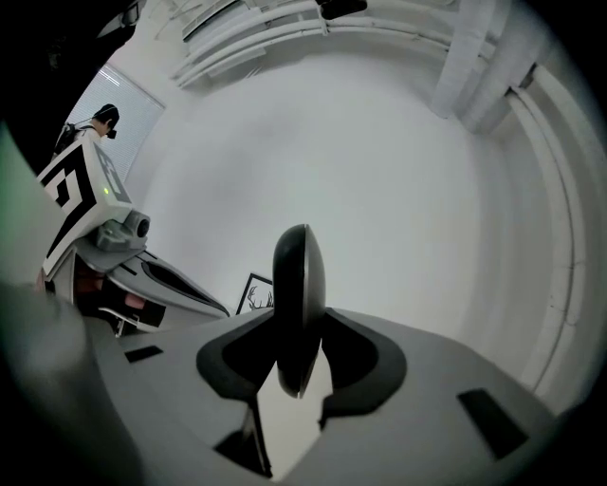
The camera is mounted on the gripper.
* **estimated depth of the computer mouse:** 78 millimetres
